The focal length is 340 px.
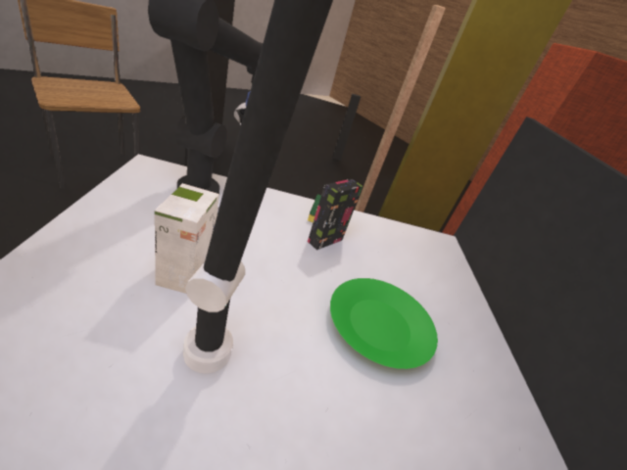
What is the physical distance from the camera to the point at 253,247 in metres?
0.770

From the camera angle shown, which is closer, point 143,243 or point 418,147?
point 143,243

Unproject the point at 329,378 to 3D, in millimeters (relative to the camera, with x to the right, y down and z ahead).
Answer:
(26, 234, 555)

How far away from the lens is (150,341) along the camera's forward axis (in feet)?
1.731

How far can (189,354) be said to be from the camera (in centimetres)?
49.1

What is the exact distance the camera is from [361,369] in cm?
58.3

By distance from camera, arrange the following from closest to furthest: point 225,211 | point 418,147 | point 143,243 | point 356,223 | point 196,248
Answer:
point 225,211
point 196,248
point 143,243
point 356,223
point 418,147

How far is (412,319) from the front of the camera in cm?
70.1

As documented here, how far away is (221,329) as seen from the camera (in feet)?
1.581

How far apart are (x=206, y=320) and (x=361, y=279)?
376 mm

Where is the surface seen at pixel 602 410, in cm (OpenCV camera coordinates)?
(42.8, 26.0, 50.4)

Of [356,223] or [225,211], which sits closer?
[225,211]

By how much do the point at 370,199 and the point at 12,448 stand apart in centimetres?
252.1

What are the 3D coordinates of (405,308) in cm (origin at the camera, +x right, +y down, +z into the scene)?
(19.4, 15.6, 72.0)

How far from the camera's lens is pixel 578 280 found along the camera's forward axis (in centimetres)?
59.7

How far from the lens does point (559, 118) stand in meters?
1.203

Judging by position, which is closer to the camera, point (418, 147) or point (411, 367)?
point (411, 367)

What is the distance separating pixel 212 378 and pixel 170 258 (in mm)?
207

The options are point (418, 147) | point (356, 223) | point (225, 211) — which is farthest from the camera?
point (418, 147)

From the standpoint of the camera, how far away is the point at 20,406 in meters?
0.417

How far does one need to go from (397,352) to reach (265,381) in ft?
0.820

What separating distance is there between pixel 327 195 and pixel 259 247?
19.5 centimetres

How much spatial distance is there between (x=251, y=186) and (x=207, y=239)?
1.018ft
